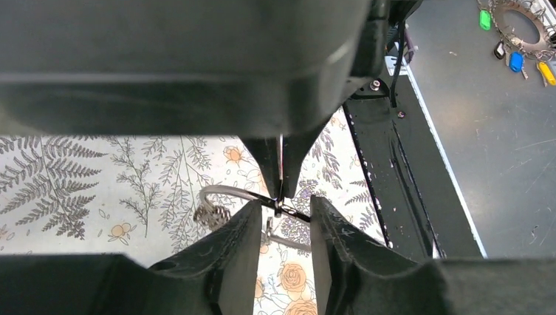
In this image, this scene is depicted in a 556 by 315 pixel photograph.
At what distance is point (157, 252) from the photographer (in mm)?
293

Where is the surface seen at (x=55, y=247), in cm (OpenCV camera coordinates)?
(-19.1, 7.7, 27.6)

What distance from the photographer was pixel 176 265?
0.070 meters

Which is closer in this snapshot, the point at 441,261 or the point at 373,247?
the point at 441,261

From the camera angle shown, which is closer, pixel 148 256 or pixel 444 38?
pixel 148 256

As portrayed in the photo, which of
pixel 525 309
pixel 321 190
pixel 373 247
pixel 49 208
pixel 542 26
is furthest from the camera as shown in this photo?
pixel 542 26

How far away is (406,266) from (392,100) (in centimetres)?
40.1

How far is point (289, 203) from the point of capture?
343 millimetres

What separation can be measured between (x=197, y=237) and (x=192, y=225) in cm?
1.3

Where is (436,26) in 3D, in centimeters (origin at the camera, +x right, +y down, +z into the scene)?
(27.4, -22.6, 53.6)

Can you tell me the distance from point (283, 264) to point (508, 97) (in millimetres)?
469

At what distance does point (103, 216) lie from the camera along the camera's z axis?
0.295 m

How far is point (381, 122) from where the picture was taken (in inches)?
16.47

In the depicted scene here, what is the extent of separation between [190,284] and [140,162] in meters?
0.308

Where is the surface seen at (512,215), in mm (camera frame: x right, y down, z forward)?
(315, 78, 408)

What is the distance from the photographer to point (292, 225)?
0.335m

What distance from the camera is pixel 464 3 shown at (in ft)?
1.923

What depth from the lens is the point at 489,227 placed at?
0.391 metres

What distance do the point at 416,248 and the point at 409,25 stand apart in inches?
14.39

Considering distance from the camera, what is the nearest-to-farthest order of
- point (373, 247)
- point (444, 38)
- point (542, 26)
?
point (373, 247), point (444, 38), point (542, 26)

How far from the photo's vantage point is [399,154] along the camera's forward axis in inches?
15.95

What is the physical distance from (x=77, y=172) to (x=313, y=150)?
244 millimetres
